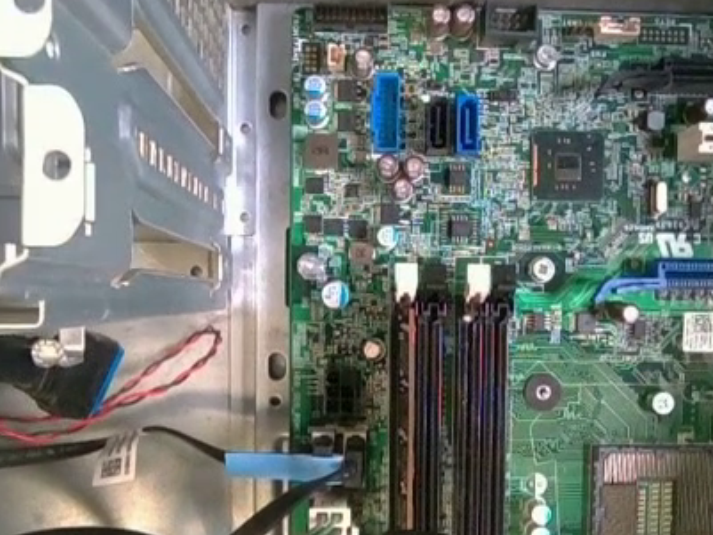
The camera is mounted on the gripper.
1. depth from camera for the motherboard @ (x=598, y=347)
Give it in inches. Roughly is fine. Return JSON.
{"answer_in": 9}
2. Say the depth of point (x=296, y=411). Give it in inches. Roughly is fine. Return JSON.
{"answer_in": 9}
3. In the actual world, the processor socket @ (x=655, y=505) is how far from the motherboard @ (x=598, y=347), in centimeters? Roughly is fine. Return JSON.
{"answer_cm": 6}
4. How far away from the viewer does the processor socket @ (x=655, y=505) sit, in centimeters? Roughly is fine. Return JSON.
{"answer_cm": 22}
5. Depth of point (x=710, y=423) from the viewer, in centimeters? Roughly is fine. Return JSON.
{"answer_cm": 22}
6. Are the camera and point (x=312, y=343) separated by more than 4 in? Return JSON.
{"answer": true}
